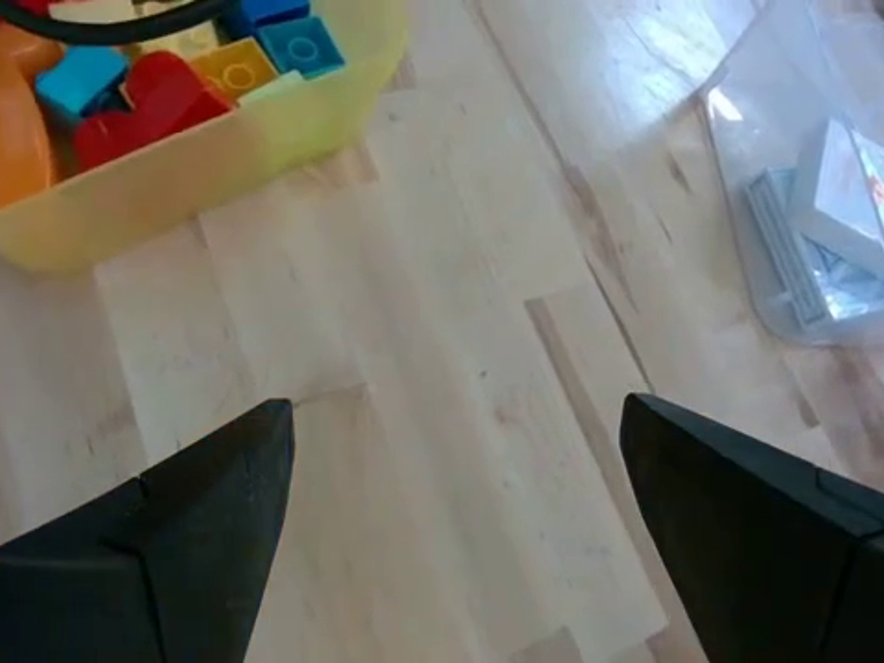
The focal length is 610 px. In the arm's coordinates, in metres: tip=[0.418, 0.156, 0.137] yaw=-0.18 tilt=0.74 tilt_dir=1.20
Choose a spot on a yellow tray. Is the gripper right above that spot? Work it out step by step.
Yellow tray: pixel (59, 231)
Spot straight below the gripper: (379, 500)
Gap right in the picture ≈ -0.122 m
Gap up in the picture ≈ 0.085 m
Picture right, in the arm's axes = (cos(yaw), sin(yaw)) = (cos(-0.18), sin(-0.18)) = (0.984, -0.179)
Picture up, in the arm's axes = (-sin(yaw), cos(yaw)) = (0.179, 0.984)
Move = gap right × picture right + gap up × picture up = -0.122 × (0.984, -0.179) + 0.085 × (0.179, 0.984) = (-0.105, 0.105) m
Target = tip + move = (0.418, 0.156) + (-0.105, 0.105) = (0.313, 0.261) m
Length of the move = √((-0.105)² + 0.105²) = 0.148 m
Lined up (within 0.02 m)? 0.148 ≥ 0.02, so no
